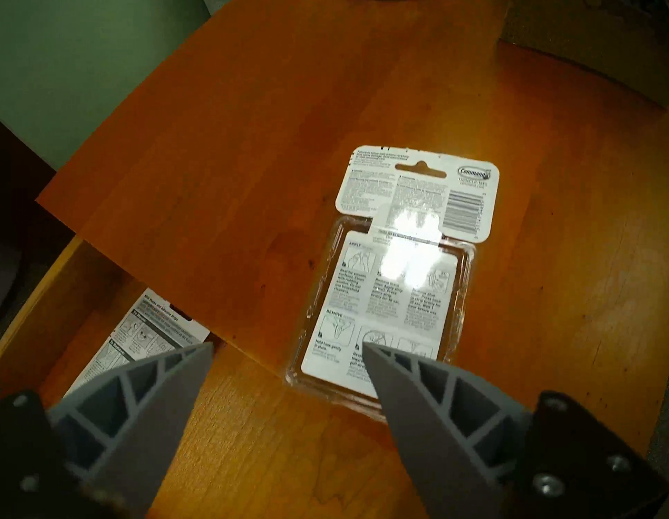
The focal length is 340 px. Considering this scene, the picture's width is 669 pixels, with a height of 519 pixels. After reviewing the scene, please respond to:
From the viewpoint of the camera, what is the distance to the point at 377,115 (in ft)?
0.97

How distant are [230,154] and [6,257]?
3.651ft

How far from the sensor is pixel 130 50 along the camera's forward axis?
637mm

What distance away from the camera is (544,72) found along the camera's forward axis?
0.31 metres

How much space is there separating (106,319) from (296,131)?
29.3 centimetres

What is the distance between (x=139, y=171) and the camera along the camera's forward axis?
11.55 inches

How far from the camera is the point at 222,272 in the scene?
245mm

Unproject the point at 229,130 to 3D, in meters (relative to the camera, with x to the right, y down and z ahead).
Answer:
(-0.098, -0.123, 0.304)

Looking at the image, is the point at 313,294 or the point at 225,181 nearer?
the point at 313,294

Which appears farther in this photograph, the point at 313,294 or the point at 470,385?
the point at 313,294

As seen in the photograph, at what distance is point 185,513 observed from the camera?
263 millimetres

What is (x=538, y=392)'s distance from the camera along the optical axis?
0.20m

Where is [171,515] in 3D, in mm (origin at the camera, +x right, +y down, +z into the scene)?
(-144, 236, 262)

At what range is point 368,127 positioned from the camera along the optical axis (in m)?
0.29

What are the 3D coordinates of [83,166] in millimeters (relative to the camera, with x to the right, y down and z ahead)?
(-260, -99, 304)

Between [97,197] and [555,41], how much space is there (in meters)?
0.47

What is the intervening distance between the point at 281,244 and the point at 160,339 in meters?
0.17

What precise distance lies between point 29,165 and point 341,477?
0.75 metres

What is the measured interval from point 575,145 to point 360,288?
0.754 ft

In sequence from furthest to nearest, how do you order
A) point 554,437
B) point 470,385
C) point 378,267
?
1. point 378,267
2. point 470,385
3. point 554,437

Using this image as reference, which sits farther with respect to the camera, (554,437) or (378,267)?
(378,267)

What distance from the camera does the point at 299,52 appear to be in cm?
34.4

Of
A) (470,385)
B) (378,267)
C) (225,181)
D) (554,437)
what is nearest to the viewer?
(554,437)
